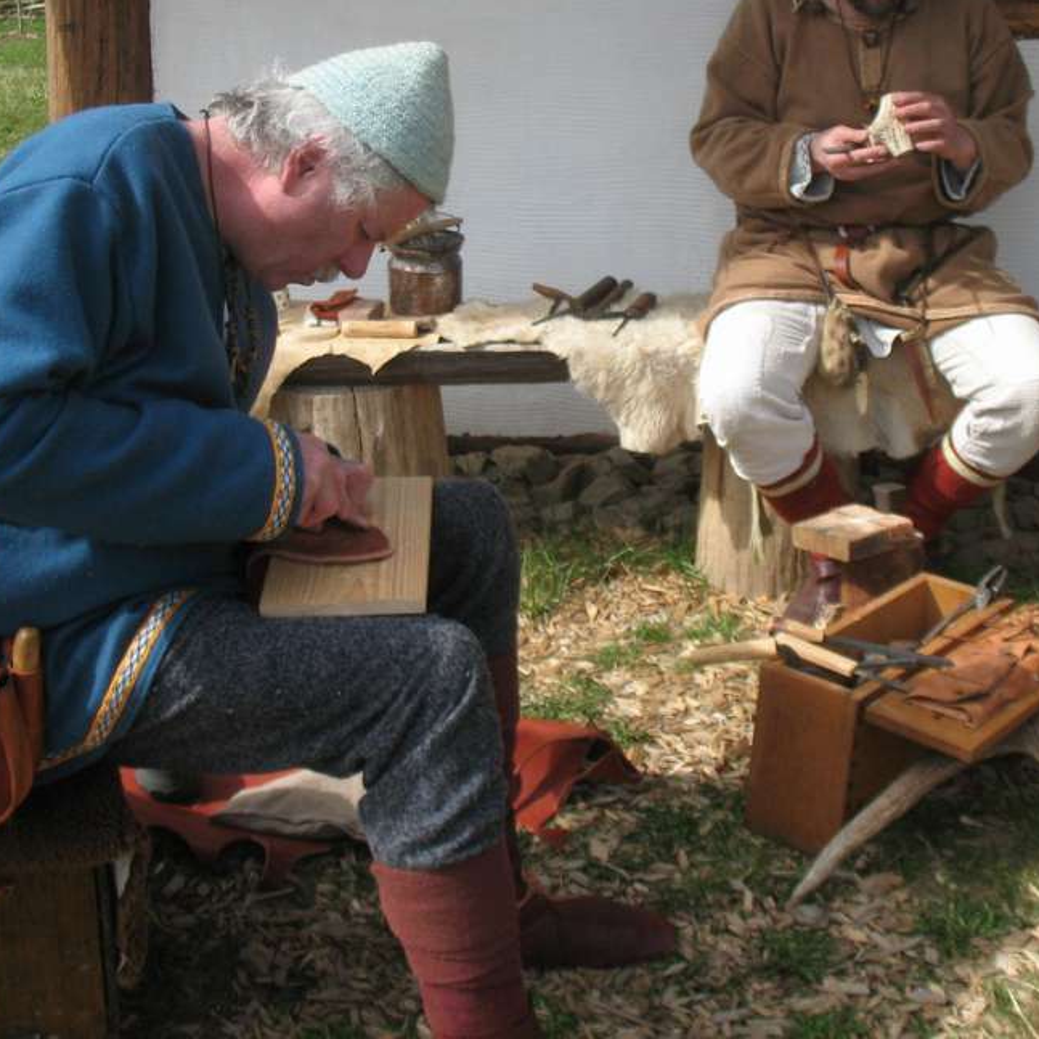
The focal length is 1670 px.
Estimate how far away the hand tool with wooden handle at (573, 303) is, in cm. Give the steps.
Endpoints: (535, 293), (622, 285)
Actual size ≈ 24.8 cm
Size in the image = √((622 - 535)² + (293 - 285)²) = 87 px
Depth = focal length · actual size / size in the image = 1670 · 24.8 / 87 = 476.0 cm
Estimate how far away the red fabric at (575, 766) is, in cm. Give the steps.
Endpoints: (515, 775), (641, 775)
Actual size ≈ 24.9 cm
Size in the image = 641 - 515 = 126 px
Depth = focal length · actual size / size in the image = 1670 · 24.9 / 126 = 330.0 cm
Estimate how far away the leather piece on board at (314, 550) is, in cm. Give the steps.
Endpoints: (254, 566), (391, 545)
Actual size ≈ 20.0 cm
Size in the image = √((391 - 254)² + (566 - 545)²) = 139 px
Depth = focal length · actual size / size in the image = 1670 · 20.0 / 139 = 240.3 cm
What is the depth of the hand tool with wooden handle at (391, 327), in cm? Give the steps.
Endpoints: (339, 328), (431, 329)
Actual size ≈ 24.4 cm
Size in the image = √((431 - 339)² + (329 - 328)²) = 92 px
Depth = focal length · actual size / size in the image = 1670 · 24.4 / 92 = 442.9 cm
